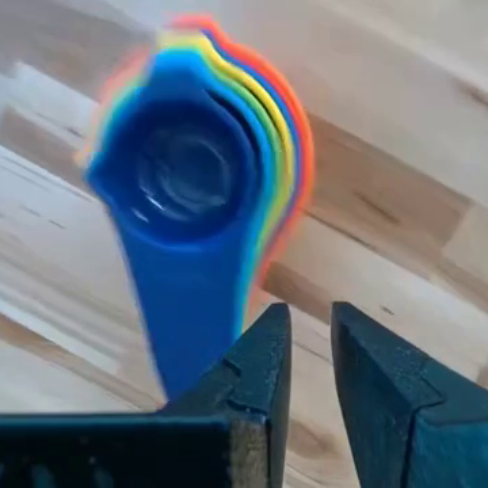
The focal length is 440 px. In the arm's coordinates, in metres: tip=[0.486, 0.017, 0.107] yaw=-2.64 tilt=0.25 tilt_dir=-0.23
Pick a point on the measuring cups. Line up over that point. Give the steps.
Measuring cups: at (190, 163)
Spot straight below the gripper: (336, 239)
Gap right in the picture ≈ -0.050 m
Gap up in the picture ≈ 0.038 m
Picture right, in the arm's axes = (cos(yaw), sin(yaw)) = (cos(-2.64), sin(-2.64)) = (-0.877, -0.481)
Picture up, in the arm's axes = (-sin(yaw), cos(yaw)) = (0.481, -0.877)
Move = gap right × picture right + gap up × picture up = -0.050 × (-0.877, -0.481) + 0.038 × (0.481, -0.877) = (0.062, -0.009) m
Target = tip + move = (0.486, 0.017) + (0.062, -0.009) = (0.548, 0.008) m
Distance to move = √(0.062² + (-0.009)²) = 0.063 m
Lined up before moving (within 0.02 m)? 0.063 ≥ 0.02, so no
